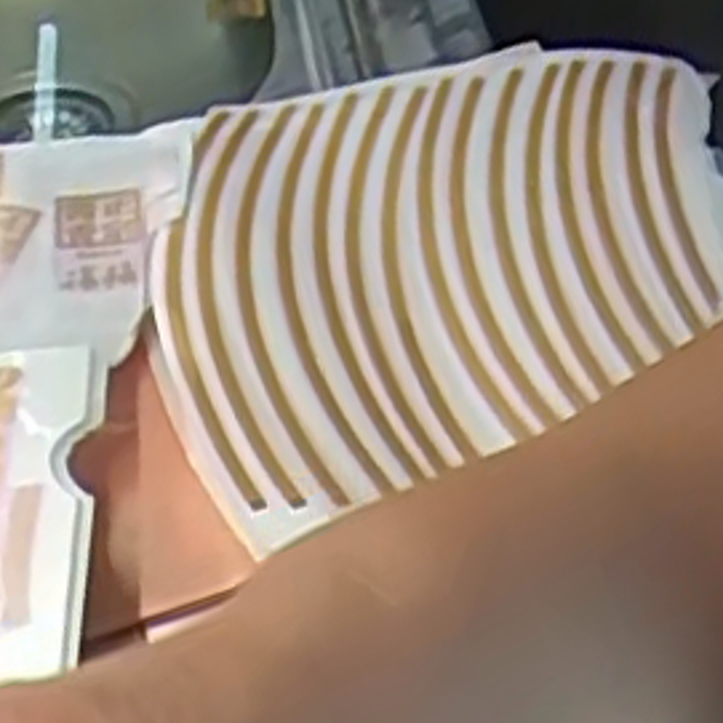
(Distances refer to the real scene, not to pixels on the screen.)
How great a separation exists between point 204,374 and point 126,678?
0.894 ft

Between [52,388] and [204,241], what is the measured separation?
0.268ft

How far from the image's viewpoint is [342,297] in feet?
1.74

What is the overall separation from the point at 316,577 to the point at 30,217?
0.35 m

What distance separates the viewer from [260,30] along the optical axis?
2.721 ft

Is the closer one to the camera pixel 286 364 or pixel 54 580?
pixel 54 580

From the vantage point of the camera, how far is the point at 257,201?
1.840ft

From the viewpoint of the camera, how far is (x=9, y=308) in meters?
0.53

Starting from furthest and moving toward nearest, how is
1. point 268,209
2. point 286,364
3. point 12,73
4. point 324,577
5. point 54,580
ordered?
1. point 12,73
2. point 268,209
3. point 286,364
4. point 54,580
5. point 324,577

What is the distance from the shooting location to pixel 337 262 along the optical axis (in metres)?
0.54

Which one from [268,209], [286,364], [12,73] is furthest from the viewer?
[12,73]

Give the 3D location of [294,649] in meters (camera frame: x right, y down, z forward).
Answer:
(-0.010, 0.043, 0.228)

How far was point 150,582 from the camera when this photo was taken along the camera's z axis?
0.46 meters

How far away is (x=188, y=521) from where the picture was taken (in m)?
0.48

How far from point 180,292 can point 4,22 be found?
411 millimetres

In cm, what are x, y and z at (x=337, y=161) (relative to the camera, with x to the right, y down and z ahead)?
(-0.9, -7.6, 58.5)

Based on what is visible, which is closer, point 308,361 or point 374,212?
point 308,361

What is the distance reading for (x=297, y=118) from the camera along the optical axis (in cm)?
61.7

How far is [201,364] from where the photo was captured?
49.1 cm

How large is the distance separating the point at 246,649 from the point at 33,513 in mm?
234

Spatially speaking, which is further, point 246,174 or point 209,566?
point 246,174

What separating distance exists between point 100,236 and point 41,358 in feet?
0.24

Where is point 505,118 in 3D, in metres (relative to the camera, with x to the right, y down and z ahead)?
(0.056, -0.095, 0.603)
